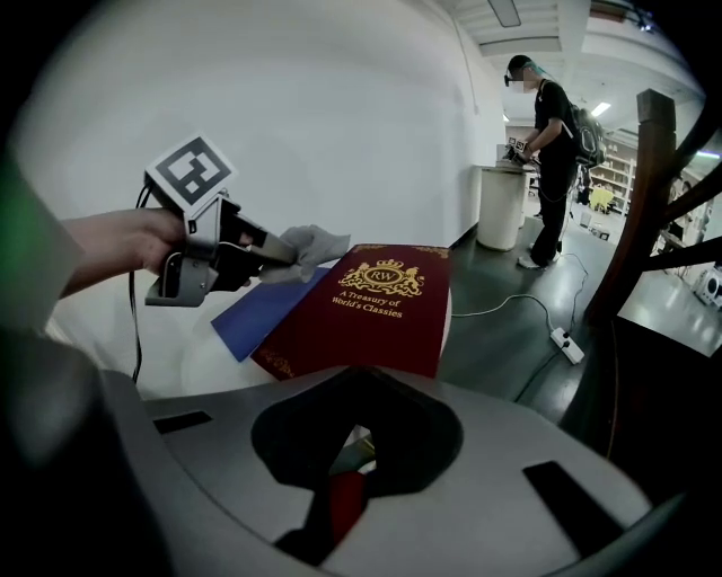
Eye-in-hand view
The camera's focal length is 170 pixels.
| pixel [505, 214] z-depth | 113.7 centimeters. |
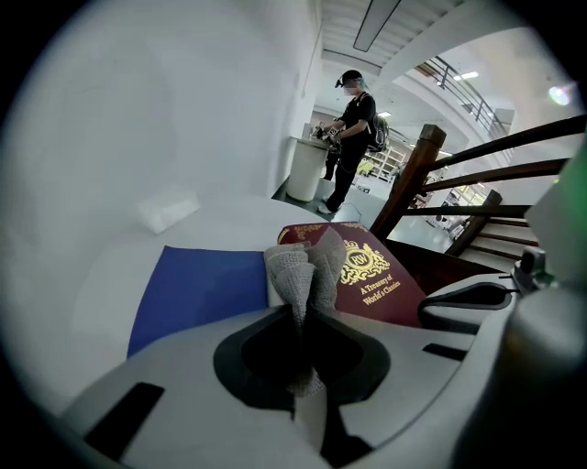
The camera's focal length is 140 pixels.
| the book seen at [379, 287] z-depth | 14.7 centimeters. |
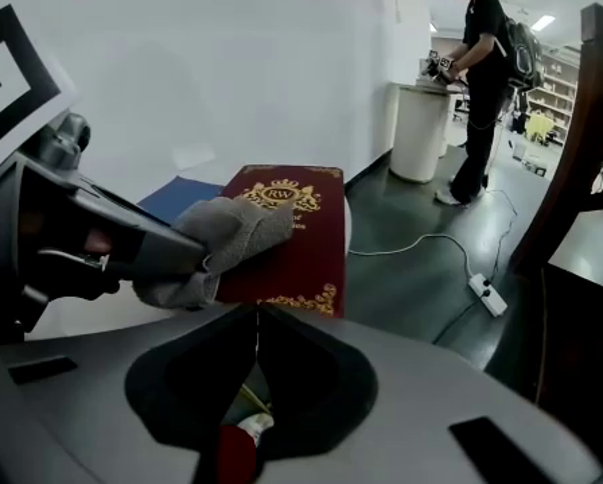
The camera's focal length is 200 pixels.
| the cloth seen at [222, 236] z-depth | 15.4 centimeters. |
